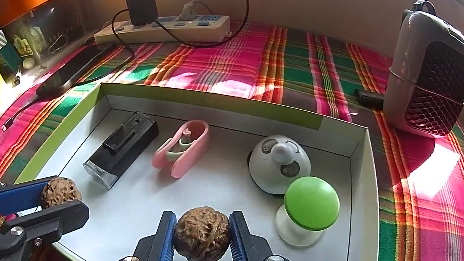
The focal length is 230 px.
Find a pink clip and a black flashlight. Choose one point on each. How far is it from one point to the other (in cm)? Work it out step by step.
Pink clip: pixel (183, 148), depth ~ 16.7 cm
Black flashlight: pixel (123, 148), depth ~ 16.7 cm
Offset across the image ~ 4.6 cm
Depth offset = 16.7 - 16.7 = 0.0 cm
Total distance = sqrt(offset across the image**2 + depth offset**2) = sqrt(4.6**2 + 0.0**2) = 4.6 cm
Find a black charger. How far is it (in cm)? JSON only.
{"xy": [142, 7], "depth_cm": 32.2}
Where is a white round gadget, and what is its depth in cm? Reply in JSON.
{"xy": [278, 161], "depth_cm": 14.4}
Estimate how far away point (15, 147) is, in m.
0.220
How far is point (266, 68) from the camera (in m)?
0.259
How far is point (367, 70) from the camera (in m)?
0.256
